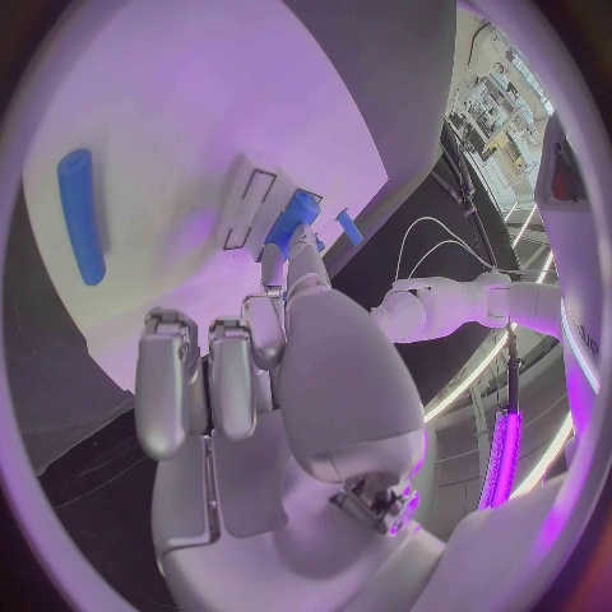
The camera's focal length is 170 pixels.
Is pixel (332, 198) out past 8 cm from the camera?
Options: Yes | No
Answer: Yes
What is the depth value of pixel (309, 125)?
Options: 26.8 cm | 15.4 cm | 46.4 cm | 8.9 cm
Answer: 8.9 cm
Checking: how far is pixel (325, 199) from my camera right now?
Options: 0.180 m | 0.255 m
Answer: 0.180 m
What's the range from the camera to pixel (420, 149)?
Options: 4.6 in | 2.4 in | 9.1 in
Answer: 9.1 in
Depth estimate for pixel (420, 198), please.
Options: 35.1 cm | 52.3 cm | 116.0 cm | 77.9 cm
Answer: 52.3 cm
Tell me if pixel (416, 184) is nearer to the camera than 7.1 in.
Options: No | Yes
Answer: No
